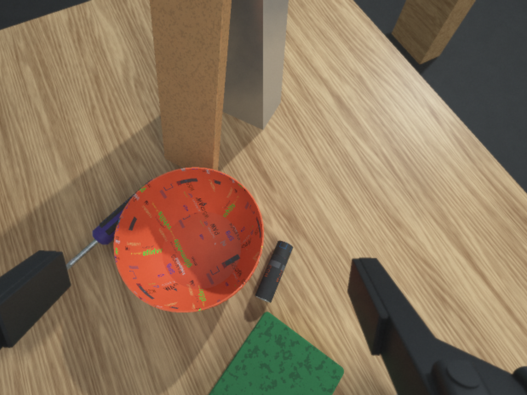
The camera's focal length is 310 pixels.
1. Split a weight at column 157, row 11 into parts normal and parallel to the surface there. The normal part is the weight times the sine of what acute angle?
21 deg
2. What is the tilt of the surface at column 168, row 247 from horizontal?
0 deg
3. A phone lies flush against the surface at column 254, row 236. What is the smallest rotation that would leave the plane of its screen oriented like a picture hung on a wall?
26 deg
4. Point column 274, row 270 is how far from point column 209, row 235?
6.6 cm
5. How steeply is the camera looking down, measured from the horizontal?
68 deg
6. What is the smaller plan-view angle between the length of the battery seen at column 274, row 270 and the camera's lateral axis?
67 deg
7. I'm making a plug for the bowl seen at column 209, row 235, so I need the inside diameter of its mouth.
10.6 cm
